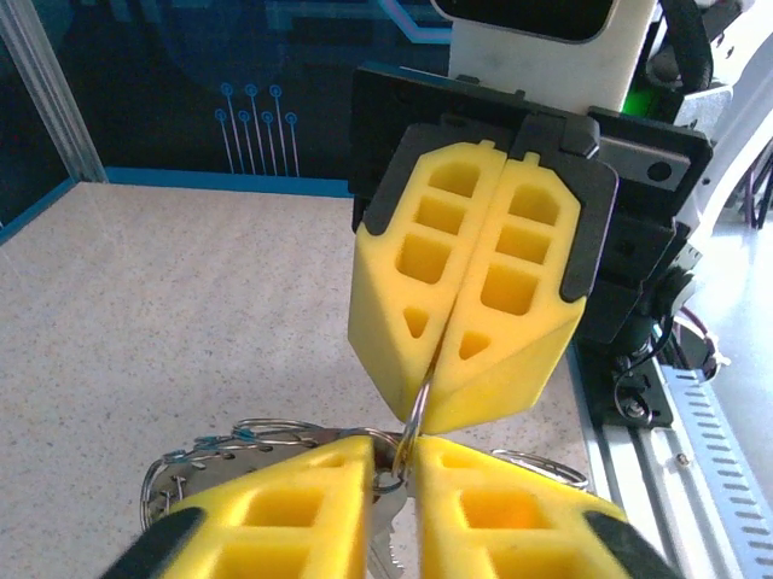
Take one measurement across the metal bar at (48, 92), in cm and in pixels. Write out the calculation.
Real size ≈ 5.3 cm
Edge pixels: (33, 99), (68, 84)
Size in the image = √((68 − 33)² + (99 − 84)²) = 38 px
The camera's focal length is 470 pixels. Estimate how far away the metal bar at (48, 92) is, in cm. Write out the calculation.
Distance = focal length × real size / size in the image = 470 × 5.3 / 38 = 65.6 cm
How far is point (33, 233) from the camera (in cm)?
62.9
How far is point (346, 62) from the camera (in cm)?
63.6
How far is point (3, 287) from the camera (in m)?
0.55
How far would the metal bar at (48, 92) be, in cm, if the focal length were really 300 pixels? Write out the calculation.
Distance = focal length × real size / size in the image = 300 × 5.3 / 38 = 41.8 cm
